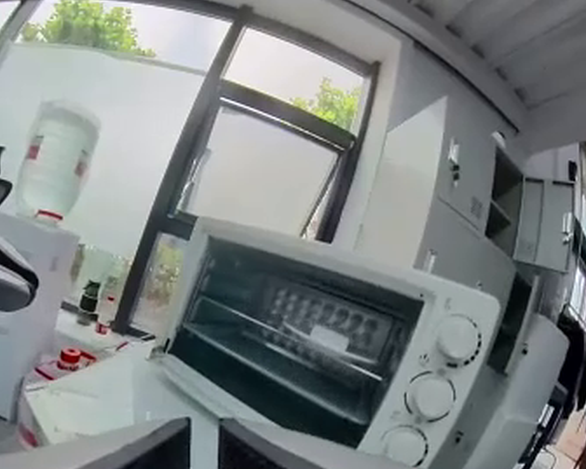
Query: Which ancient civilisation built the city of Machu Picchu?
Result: The Inca civilisation
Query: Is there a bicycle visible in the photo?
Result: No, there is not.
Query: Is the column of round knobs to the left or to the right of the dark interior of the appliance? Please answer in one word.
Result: Right
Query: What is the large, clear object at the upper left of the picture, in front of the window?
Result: A water dispenser bottle
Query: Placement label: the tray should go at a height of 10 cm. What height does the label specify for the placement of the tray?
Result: The label specifies a height of 10 cm.
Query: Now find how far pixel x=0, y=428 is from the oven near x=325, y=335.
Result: 118.9 centimetres
